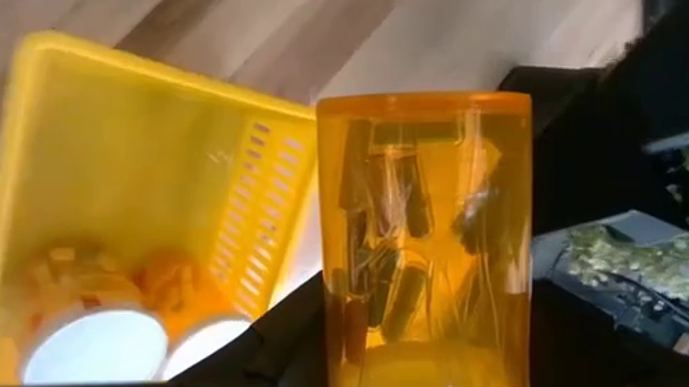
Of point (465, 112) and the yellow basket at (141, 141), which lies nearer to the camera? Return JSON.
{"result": "point (465, 112)"}

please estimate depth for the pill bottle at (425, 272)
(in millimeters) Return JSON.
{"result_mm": 69}

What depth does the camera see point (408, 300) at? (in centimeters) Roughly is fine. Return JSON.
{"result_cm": 7}

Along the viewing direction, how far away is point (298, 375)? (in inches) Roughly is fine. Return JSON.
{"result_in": 3}

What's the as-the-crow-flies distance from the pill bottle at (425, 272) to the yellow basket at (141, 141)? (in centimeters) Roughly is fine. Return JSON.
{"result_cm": 18}

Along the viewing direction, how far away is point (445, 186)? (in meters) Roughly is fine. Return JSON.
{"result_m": 0.07}

